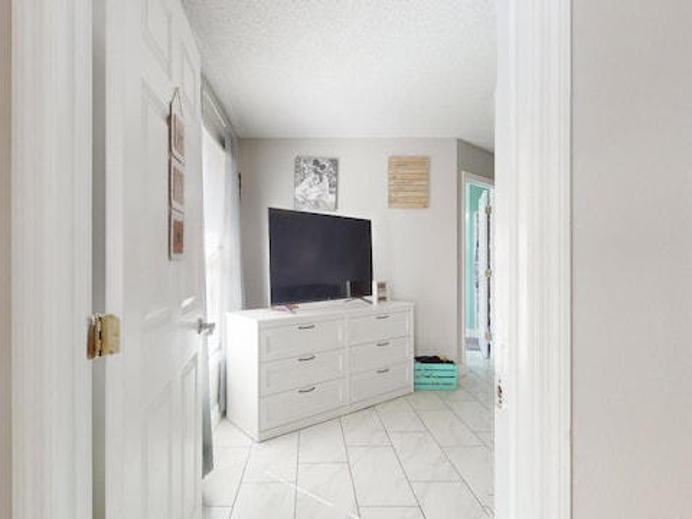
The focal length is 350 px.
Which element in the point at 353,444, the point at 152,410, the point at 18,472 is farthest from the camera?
the point at 353,444

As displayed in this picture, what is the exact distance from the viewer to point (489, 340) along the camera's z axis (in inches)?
190

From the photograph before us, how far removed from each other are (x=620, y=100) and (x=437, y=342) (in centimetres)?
351

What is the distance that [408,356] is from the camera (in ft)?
11.3

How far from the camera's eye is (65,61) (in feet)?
2.03

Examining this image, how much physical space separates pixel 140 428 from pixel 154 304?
13.1 inches

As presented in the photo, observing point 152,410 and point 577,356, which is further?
point 152,410

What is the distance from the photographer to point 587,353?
0.66 meters

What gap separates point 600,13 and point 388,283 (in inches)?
129

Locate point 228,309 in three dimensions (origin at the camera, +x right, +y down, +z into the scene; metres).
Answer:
(-1.02, 0.42, 2.90)

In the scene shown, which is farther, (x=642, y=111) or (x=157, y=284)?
(x=157, y=284)

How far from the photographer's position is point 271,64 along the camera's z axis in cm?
225

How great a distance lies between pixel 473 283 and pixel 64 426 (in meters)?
6.06

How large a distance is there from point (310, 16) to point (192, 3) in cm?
60

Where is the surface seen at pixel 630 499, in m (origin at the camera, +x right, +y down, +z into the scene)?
(0.45, 0.39, 0.62)

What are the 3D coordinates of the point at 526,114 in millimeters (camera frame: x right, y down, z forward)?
(325, -265, 680)

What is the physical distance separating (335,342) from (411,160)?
82.3 inches

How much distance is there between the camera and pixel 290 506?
70.8 inches

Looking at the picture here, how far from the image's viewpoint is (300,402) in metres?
2.66

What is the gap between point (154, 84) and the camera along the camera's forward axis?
3.26 feet

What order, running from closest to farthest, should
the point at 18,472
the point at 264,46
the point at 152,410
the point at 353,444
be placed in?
1. the point at 18,472
2. the point at 152,410
3. the point at 264,46
4. the point at 353,444

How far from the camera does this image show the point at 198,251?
4.91 ft

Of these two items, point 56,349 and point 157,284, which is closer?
point 56,349
